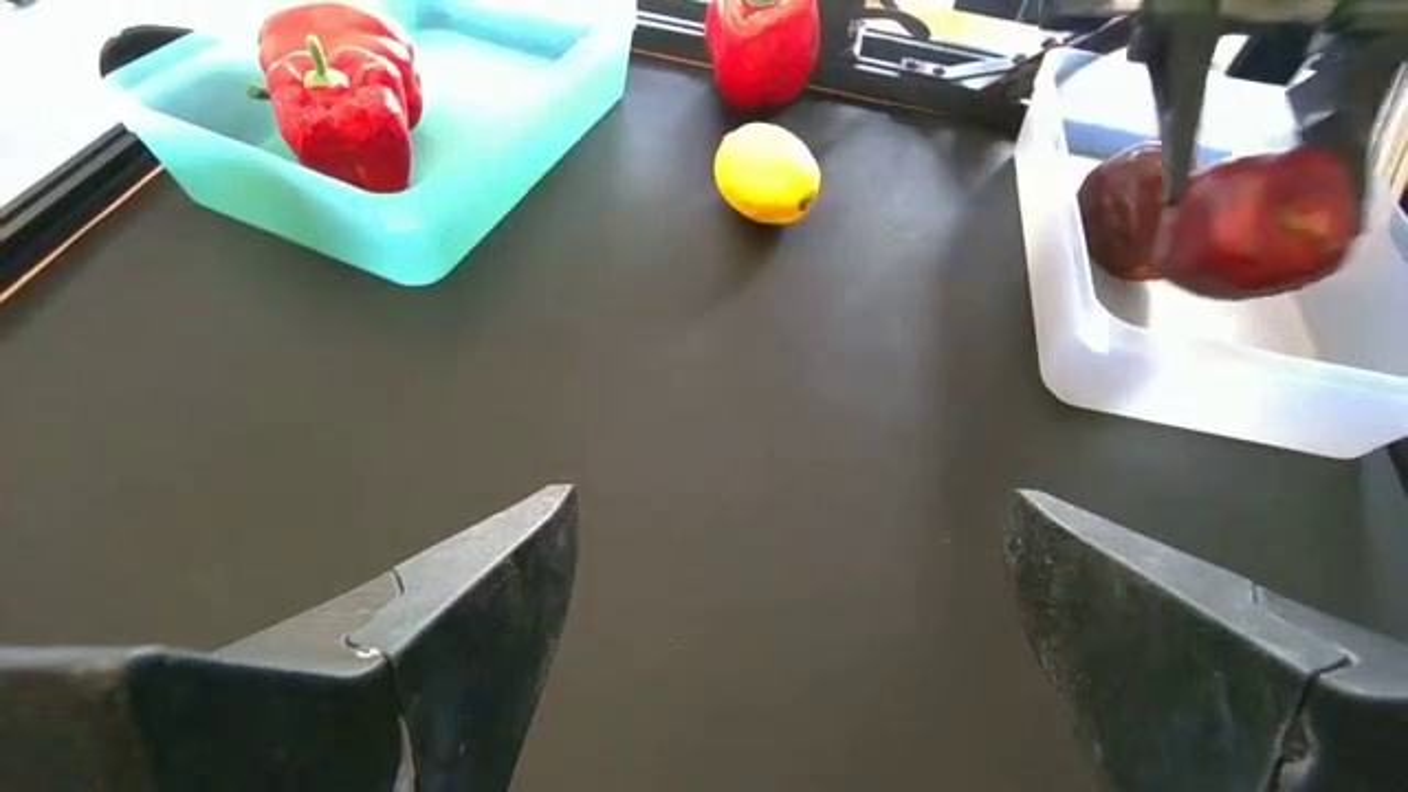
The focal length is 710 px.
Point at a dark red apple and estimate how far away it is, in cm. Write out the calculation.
Location: (1263, 223)
Endpoints: (1244, 158), (1268, 292)
Apparent span = √((1268 − 1244)² + (292 − 158)²) = 136 px
Physical span ≈ 5.7 cm
Distance = focal length × physical span / apparent span = 710 × 5.7 / 136 = 29.8 cm
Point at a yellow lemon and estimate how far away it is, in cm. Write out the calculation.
Location: (764, 163)
Endpoints: (716, 173), (819, 173)
Apparent span = 819 − 716 = 103 px
Physical span ≈ 6.0 cm
Distance = focal length × physical span / apparent span = 710 × 6.0 / 103 = 41.4 cm
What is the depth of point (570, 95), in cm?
42.8
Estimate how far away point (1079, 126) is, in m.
0.491
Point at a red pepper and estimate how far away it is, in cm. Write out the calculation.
Location: (760, 31)
Endpoints: (711, 55), (819, 55)
Apparent span = 819 − 711 = 108 px
Physical span ≈ 7.3 cm
Distance = focal length × physical span / apparent span = 710 × 7.3 / 108 = 48.0 cm
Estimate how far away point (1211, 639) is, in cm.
6.4
